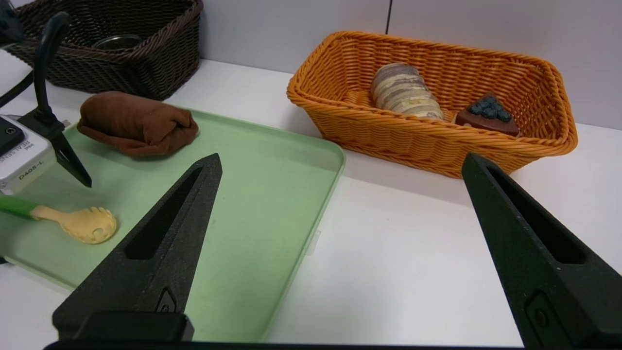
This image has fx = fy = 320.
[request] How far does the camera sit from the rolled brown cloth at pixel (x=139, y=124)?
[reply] 372 mm
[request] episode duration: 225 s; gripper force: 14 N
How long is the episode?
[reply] The episode lasts 225 s.
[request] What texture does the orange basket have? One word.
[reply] Woven
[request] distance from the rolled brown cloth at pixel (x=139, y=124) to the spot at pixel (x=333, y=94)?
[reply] 260 mm
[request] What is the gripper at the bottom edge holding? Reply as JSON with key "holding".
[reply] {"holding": null}
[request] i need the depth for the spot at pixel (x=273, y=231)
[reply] 329 mm
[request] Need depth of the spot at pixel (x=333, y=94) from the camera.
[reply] 463 mm
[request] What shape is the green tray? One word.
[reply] Rectangular
